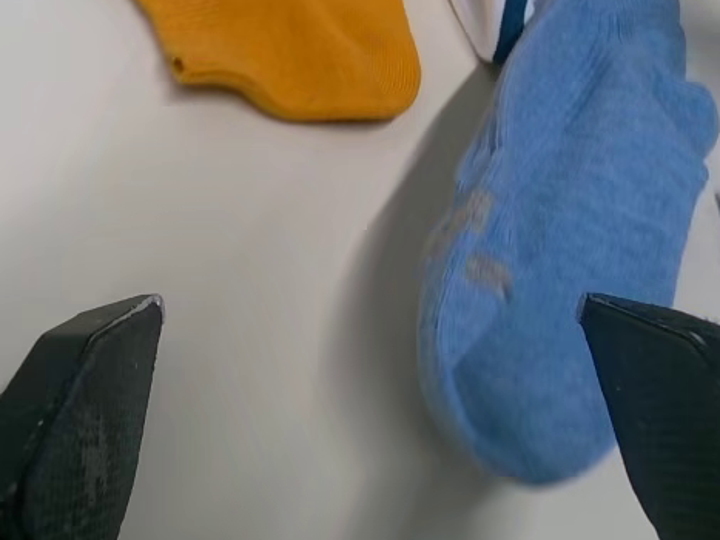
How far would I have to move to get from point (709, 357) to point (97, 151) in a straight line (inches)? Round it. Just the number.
5
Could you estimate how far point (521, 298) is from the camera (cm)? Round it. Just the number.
13
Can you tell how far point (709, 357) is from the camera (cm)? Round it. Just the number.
7
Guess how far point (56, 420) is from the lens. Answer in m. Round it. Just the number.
0.06
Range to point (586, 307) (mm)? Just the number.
101
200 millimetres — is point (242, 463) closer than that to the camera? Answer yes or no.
Yes.
